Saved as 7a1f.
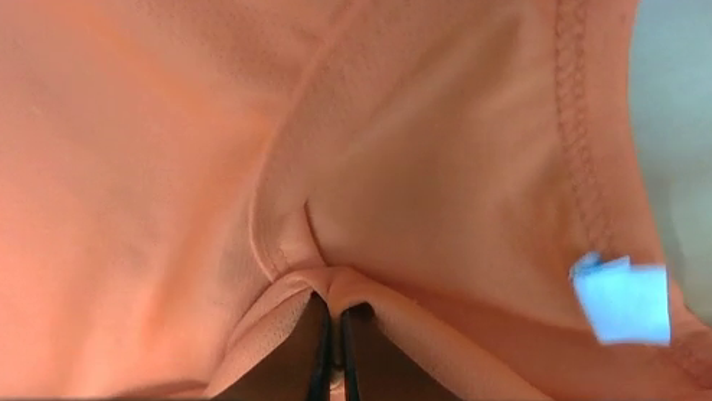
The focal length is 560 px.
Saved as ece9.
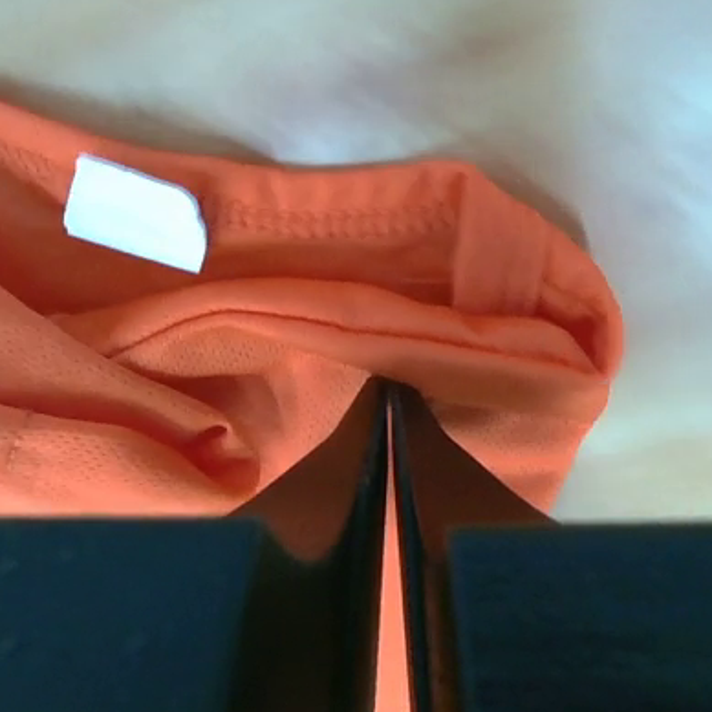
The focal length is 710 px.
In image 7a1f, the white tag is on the right.
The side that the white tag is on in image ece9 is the left.
